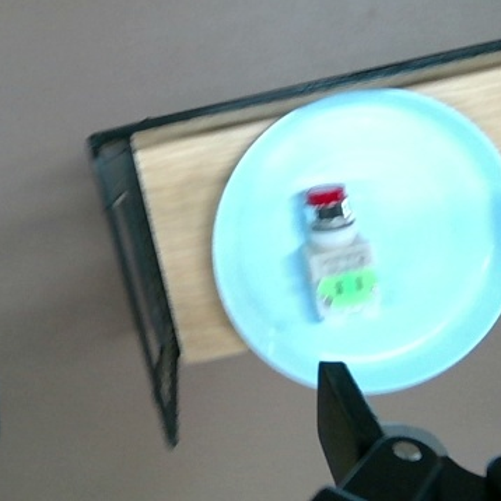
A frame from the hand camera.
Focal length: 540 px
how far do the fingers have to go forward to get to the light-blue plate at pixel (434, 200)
17.5 cm ahead.

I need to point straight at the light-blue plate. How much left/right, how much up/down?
It needs 15.9 cm right and 2.9 cm up.

